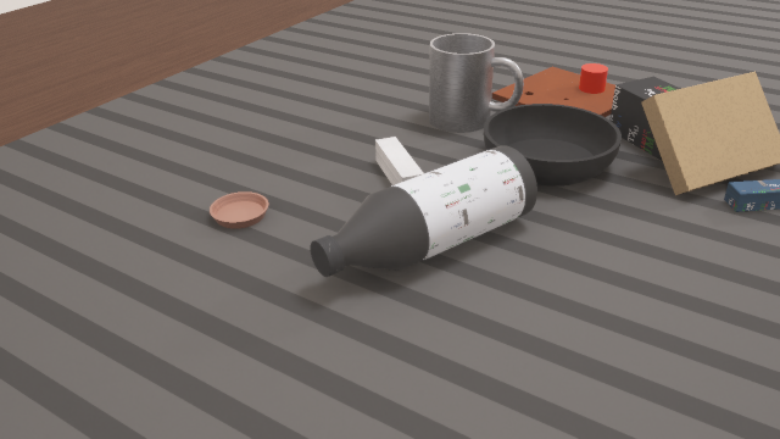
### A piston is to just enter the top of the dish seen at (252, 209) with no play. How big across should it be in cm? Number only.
5

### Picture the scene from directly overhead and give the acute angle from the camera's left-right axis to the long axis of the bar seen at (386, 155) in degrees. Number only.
72

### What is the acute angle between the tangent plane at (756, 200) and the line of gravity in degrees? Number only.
0

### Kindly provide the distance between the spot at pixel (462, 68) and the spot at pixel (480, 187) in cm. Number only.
23

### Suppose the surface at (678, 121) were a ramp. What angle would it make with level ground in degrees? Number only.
48

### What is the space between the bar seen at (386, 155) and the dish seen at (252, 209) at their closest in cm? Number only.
13

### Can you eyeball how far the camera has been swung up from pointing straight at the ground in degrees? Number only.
58

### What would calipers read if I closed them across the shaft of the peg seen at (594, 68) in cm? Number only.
3

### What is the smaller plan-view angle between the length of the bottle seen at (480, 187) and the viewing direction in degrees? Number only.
55

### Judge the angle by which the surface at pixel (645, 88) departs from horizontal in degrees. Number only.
0

